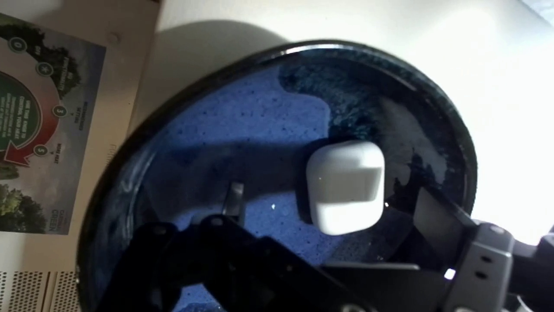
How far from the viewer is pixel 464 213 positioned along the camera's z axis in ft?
0.421

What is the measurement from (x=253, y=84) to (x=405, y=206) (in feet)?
0.414

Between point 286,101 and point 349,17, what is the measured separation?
0.062m

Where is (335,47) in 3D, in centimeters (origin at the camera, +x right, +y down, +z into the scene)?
(2.3, -4.3, 12.4)

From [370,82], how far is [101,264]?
0.141m

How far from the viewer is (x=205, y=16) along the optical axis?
0.474 feet

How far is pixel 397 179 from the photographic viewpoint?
199 millimetres

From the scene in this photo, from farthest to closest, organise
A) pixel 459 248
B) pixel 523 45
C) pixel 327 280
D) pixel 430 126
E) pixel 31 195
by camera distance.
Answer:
pixel 31 195 → pixel 523 45 → pixel 430 126 → pixel 459 248 → pixel 327 280

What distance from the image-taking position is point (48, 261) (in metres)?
0.351

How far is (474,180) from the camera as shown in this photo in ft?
0.522

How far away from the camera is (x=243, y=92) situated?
151 mm

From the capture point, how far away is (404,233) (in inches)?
8.24

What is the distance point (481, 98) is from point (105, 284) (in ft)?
1.003

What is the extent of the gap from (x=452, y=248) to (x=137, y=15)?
299 millimetres

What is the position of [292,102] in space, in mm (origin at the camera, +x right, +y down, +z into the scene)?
(9, -29, 168)

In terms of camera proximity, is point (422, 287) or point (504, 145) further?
point (504, 145)

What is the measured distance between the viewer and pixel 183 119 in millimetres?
145

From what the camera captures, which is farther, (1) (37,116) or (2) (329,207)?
(1) (37,116)

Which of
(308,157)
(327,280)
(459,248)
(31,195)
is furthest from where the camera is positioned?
(31,195)

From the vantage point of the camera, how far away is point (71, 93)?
0.288 meters

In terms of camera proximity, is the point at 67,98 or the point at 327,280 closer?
the point at 327,280

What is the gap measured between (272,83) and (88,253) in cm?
10.4

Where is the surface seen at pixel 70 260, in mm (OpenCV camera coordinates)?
(-234, 117, 362)
